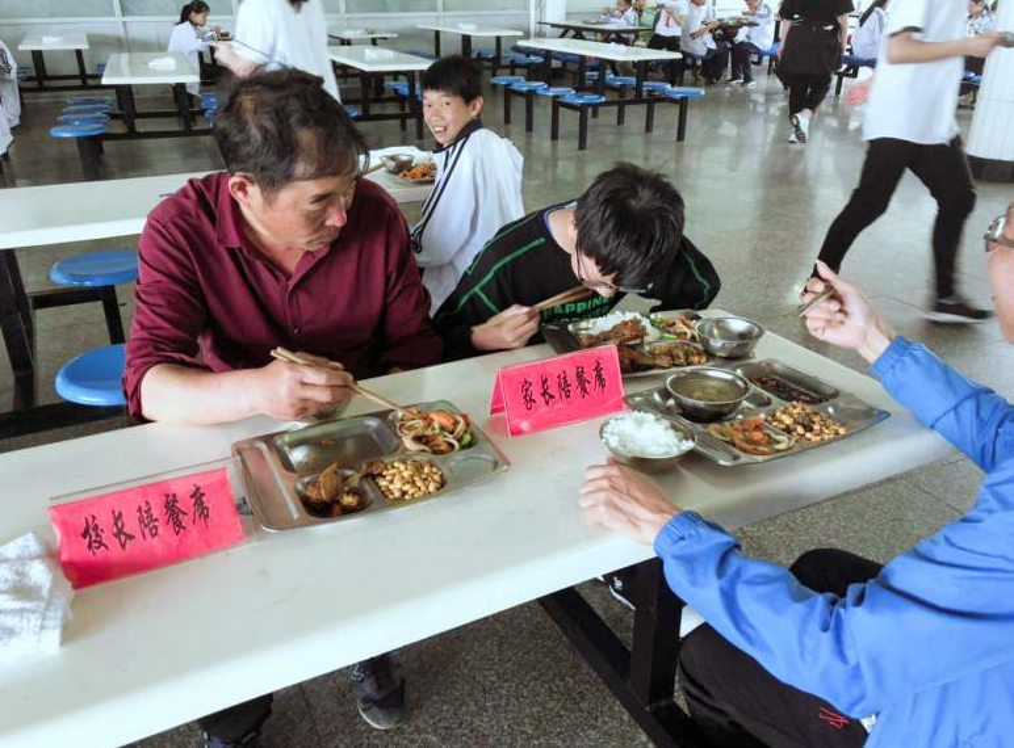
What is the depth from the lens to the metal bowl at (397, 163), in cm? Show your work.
Opposite edges: (380, 165), (413, 165)
Real size across the line of sight ≈ 12.9 cm
Apparent size = 413 − 380 = 33 px
Focal length ≈ 760 px
Distance from the camera = focal length × real size ÷ apparent size = 760 × 12.9 ÷ 33 = 297.1 cm
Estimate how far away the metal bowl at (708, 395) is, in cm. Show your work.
Opposite edges: (665, 389), (750, 389)
Real size across the line of sight ≈ 14.6 cm
Apparent size = 750 − 665 = 85 px
Distance from the camera = focal length × real size ÷ apparent size = 760 × 14.6 ÷ 85 = 130.5 cm
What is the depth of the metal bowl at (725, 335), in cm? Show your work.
Opposite edges: (695, 331), (763, 331)
Real size across the line of sight ≈ 13.5 cm
Apparent size = 763 − 695 = 68 px
Distance from the camera = focal length × real size ÷ apparent size = 760 × 13.5 ÷ 68 = 150.9 cm
